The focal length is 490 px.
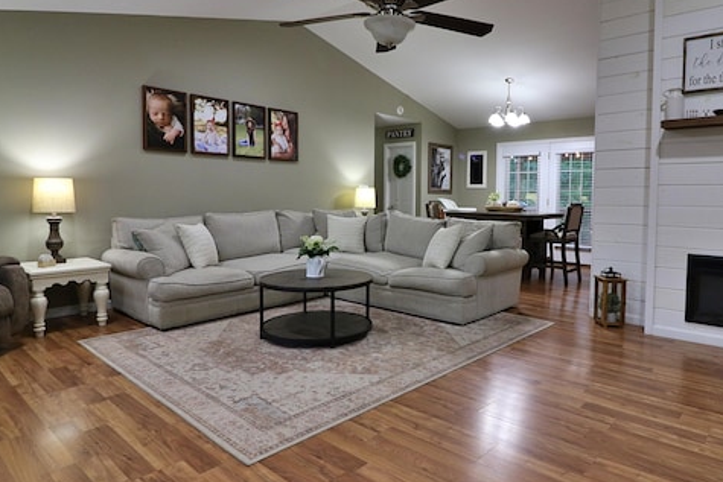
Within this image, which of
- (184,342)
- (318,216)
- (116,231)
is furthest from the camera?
(318,216)

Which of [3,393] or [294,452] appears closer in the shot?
[294,452]

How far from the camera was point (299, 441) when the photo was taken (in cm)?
231

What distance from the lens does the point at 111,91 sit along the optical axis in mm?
4846

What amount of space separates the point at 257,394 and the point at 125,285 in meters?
2.32

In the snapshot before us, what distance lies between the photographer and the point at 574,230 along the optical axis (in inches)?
252

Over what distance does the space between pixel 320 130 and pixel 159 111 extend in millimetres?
2197

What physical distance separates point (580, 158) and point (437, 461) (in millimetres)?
7022

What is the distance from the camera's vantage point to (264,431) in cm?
240

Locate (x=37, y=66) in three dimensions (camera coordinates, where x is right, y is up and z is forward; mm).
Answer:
(-2745, 1499, 4384)

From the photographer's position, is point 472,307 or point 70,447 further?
point 472,307

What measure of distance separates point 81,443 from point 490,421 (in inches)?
75.9

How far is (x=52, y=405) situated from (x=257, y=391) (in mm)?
1068

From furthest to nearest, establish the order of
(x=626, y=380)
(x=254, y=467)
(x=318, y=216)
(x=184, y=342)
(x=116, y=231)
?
(x=318, y=216), (x=116, y=231), (x=184, y=342), (x=626, y=380), (x=254, y=467)

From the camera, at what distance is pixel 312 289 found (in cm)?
353

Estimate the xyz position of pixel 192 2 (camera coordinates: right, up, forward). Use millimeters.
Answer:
(-1489, 2133, 4443)

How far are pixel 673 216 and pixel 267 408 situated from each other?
11.1 ft

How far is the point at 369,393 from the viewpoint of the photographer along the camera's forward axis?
111 inches

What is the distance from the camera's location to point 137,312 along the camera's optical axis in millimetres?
4421

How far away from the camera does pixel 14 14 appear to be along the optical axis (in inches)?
167

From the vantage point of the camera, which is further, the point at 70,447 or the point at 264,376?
the point at 264,376

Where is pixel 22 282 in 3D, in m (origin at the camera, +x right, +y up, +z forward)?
(-2.40, -0.29, 3.71)

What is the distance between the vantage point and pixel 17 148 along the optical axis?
171 inches
